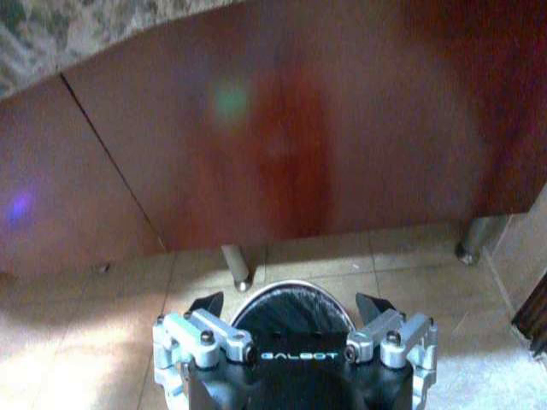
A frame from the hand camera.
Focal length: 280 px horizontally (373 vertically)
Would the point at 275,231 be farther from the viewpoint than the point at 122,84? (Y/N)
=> Y.
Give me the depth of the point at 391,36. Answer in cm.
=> 37.3 cm.
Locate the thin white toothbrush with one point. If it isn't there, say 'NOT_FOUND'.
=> NOT_FOUND
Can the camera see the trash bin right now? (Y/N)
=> Y.
